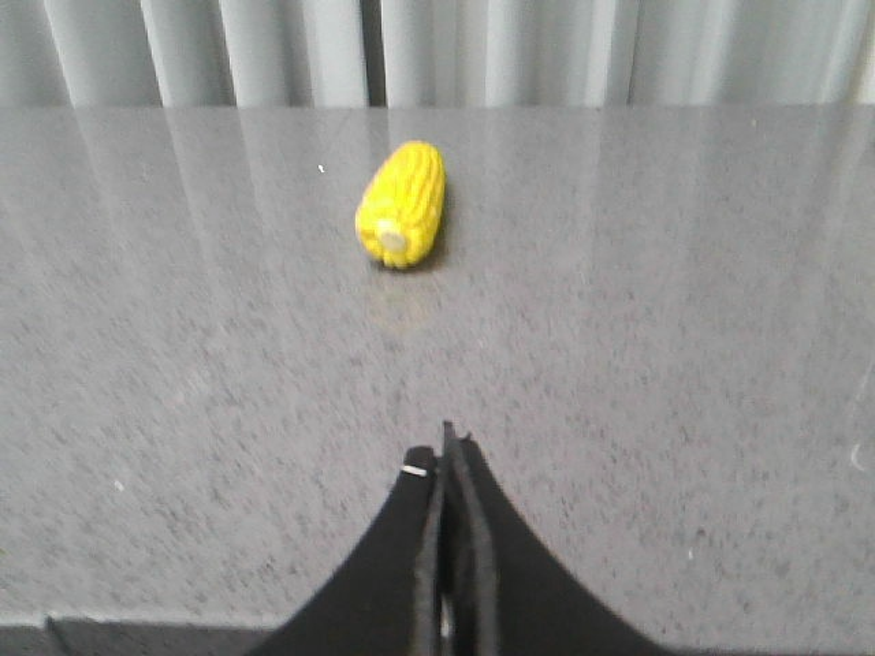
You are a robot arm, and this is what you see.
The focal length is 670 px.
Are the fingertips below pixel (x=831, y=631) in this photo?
no

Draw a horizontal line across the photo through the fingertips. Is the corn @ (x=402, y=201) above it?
yes

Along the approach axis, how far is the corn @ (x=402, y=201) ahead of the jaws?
320 mm

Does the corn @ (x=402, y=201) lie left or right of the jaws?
left

